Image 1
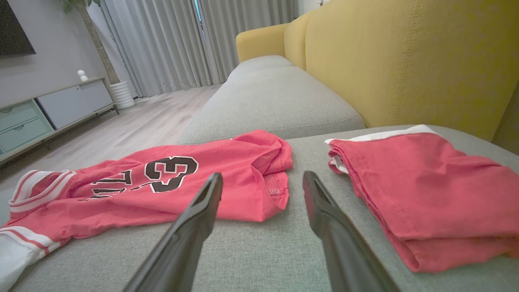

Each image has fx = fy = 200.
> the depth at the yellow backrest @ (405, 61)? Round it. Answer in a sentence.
The yellow backrest @ (405, 61) appears at a camera distance of 0.42 metres.
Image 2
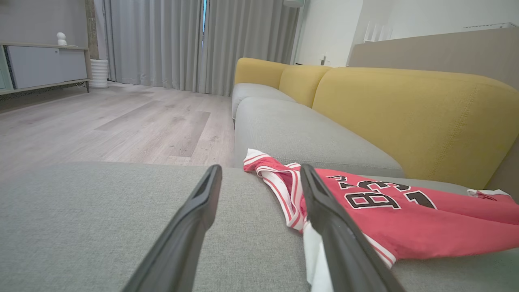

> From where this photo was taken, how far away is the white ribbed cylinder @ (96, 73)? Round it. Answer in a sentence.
From the lens, the white ribbed cylinder @ (96, 73) is about 2.44 metres away.
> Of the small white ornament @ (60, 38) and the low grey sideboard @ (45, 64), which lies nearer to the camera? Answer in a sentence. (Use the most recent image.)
Out of the small white ornament @ (60, 38) and the low grey sideboard @ (45, 64), closest to the camera is the low grey sideboard.
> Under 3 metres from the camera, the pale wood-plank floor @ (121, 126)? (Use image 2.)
yes
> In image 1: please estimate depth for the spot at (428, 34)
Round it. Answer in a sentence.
Seen from the camera, the spot at (428, 34) lies at a depth of 0.38 metres.
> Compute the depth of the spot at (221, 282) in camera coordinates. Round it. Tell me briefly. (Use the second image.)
The scene depth at the spot at (221, 282) is 0.18 metres.
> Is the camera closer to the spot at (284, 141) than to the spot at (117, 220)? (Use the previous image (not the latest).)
no
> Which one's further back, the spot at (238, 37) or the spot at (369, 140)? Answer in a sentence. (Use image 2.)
From the camera's viewpoint, the farther of the spot at (238, 37) and the spot at (369, 140) is the spot at (238, 37).
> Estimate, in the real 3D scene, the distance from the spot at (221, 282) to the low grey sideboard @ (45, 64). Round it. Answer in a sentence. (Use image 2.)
Taking depth into account, the spot at (221, 282) and the low grey sideboard @ (45, 64) are 2.49 metres apart.
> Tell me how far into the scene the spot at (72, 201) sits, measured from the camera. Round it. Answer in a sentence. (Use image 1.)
Relative to the camera, the spot at (72, 201) sits at a depth of 0.25 metres.
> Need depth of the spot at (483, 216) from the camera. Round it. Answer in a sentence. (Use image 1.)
Relative to the camera, the spot at (483, 216) sits at a depth of 0.14 metres.
